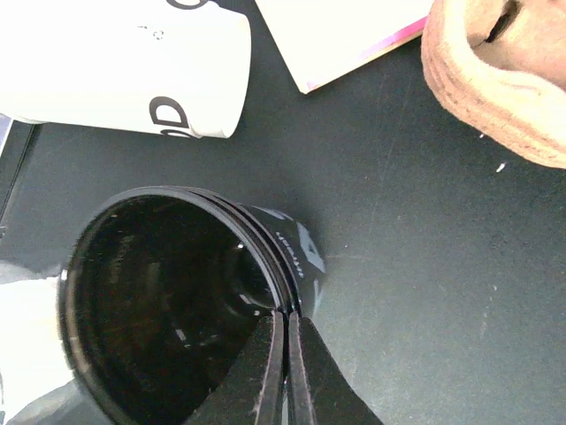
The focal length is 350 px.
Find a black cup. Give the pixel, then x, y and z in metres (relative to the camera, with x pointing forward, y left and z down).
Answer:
(169, 302), at (0.153, 0.051, 0.038)

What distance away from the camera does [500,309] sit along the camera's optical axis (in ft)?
0.64

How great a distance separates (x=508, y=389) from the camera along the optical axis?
196 millimetres

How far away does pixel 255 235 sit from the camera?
3.96 inches

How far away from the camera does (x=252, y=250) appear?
0.312ft

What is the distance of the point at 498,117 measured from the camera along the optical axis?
133mm

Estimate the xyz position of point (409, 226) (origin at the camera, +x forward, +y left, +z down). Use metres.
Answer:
(0.200, -0.073, 0.006)

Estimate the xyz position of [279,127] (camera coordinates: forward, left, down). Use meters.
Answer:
(0.209, 0.002, -0.053)

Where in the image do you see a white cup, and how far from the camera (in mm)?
(133, 62), 147 mm

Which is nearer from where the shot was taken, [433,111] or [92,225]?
[92,225]

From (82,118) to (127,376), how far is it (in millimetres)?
127

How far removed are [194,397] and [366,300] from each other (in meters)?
0.11

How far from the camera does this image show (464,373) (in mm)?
199

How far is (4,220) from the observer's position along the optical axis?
0.795ft

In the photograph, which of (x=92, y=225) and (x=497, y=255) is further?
(x=497, y=255)

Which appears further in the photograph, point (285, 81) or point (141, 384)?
point (285, 81)

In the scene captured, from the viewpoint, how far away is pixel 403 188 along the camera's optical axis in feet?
0.66

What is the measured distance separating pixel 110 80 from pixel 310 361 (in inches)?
5.78
